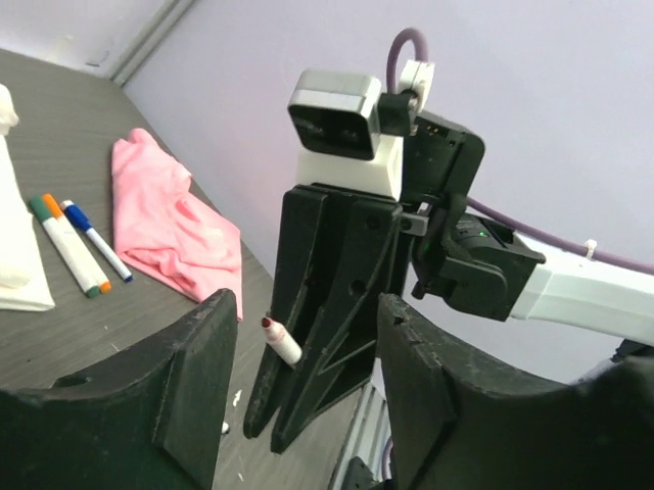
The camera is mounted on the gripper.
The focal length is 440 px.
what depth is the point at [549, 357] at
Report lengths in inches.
28 inches
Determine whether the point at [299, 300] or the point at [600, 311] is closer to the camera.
The point at [299, 300]
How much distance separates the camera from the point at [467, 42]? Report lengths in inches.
26 inches
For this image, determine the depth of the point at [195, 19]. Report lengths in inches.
30 inches
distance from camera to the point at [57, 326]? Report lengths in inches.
15 inches
